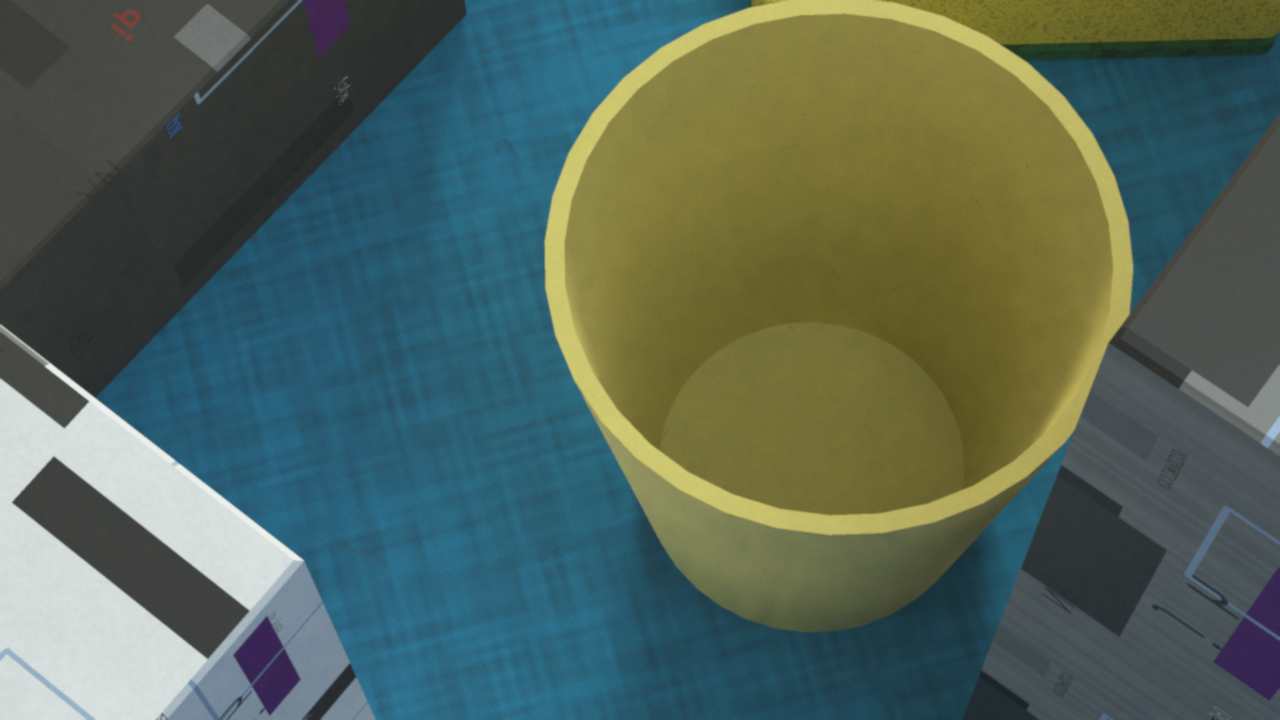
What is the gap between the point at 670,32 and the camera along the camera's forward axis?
532 millimetres

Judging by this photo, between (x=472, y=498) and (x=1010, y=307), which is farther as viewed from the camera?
(x=472, y=498)

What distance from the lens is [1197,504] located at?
0.295 meters

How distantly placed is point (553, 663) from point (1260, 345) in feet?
0.757

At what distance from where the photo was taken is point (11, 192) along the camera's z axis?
0.452 meters

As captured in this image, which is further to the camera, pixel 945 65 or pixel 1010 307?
pixel 1010 307

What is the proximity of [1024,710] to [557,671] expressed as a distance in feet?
0.364

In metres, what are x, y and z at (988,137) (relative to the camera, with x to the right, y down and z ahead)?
(0.057, -0.036, 0.432)

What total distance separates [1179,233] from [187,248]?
0.189 m

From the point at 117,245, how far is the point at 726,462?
0.118m

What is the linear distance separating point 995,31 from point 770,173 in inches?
3.16

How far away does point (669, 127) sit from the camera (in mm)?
431

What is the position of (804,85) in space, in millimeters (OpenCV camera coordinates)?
(27, -45, 437)

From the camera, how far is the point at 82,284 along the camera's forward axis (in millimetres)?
470

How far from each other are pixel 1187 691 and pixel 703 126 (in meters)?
0.137

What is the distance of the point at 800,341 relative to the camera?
50.2 centimetres

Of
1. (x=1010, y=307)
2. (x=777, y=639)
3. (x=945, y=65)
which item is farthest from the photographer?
(x=777, y=639)

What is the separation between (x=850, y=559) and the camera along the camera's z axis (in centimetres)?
41.0

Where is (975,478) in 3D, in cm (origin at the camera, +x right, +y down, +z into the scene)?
(6.1, 2.1, 48.1)

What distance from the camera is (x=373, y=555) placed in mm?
492

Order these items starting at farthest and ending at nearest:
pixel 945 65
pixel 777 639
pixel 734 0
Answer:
pixel 734 0 → pixel 777 639 → pixel 945 65

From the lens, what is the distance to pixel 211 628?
0.323 meters
